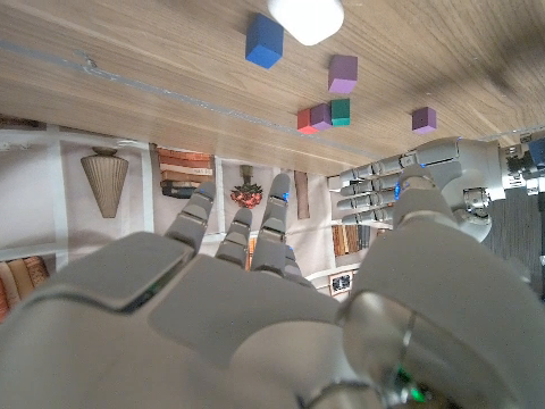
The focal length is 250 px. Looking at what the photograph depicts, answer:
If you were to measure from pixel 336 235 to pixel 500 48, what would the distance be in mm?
696

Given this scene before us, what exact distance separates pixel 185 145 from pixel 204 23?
0.396 meters

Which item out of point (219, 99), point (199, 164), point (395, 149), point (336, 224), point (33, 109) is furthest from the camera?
point (336, 224)

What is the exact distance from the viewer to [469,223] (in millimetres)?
294

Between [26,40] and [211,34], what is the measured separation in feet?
0.626

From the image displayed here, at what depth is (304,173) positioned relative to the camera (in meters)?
0.837

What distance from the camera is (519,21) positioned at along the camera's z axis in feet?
0.674

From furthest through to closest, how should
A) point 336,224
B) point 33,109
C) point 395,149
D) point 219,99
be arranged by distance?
point 336,224, point 395,149, point 33,109, point 219,99

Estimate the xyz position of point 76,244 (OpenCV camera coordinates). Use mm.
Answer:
(-382, 74, 530)

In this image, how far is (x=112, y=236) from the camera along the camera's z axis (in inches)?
22.17

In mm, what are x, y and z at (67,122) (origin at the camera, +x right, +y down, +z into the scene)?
(-369, -137, 497)

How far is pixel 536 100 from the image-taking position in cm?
32.2

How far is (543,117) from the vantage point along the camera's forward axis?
36.9 cm

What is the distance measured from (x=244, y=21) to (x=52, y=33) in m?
0.190

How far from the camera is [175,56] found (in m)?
0.287

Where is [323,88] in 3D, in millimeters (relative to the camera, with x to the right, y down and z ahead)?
(67, -140, 330)

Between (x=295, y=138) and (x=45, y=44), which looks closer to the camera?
(x=45, y=44)

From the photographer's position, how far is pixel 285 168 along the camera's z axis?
790mm

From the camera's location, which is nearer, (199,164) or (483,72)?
(483,72)

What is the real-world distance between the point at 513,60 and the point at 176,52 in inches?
14.09

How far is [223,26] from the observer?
0.241 m

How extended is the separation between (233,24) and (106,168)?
43.9 cm

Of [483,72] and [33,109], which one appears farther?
[33,109]
